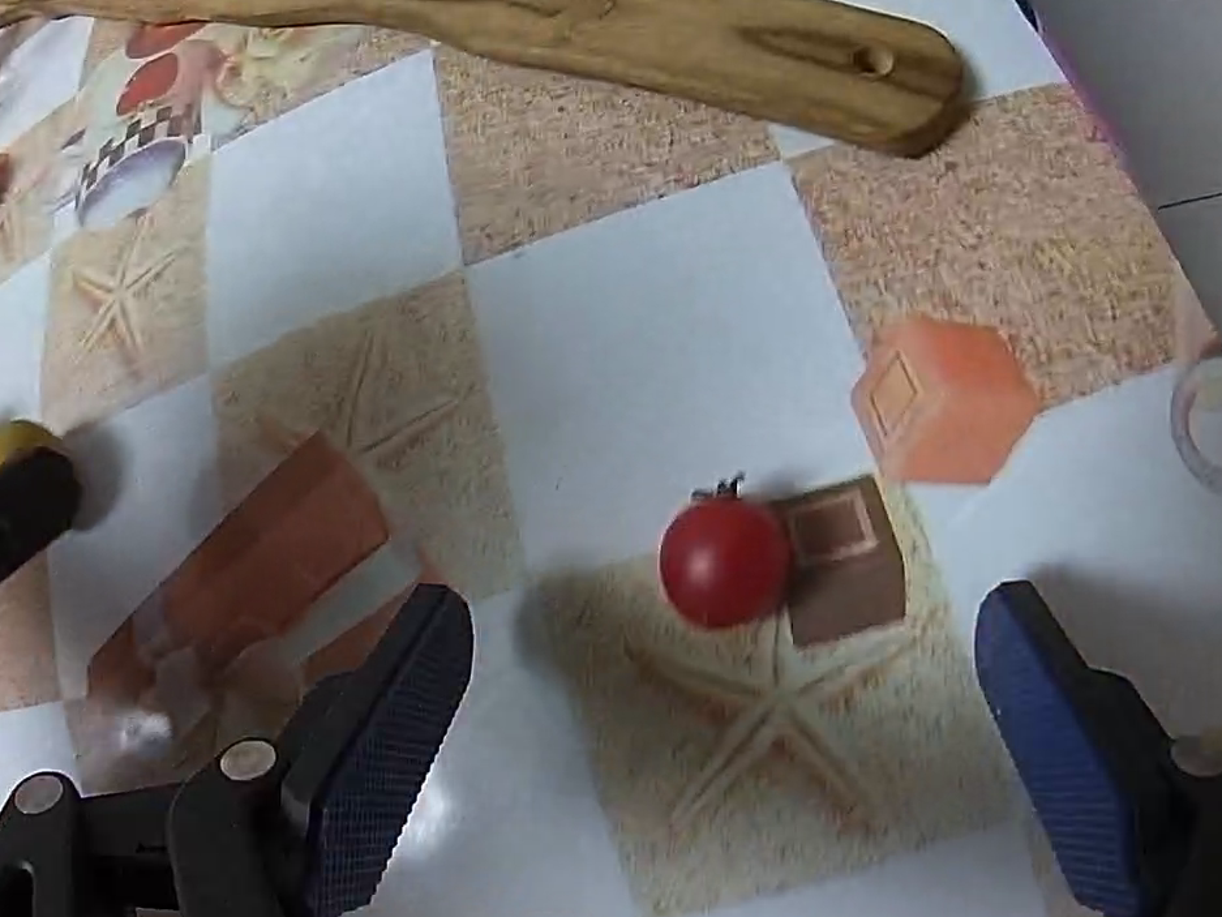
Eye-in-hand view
Question: Ignore everything else; how wide is the red cherry tomato @ (x=723, y=553)?
Options: 0.004 meters | 0.020 meters | 0.009 meters | 0.043 meters
Answer: 0.020 meters

Question: the depth at the red cherry tomato @ (x=723, y=553)?
Options: 0.062 meters | 0.116 meters
Answer: 0.116 meters

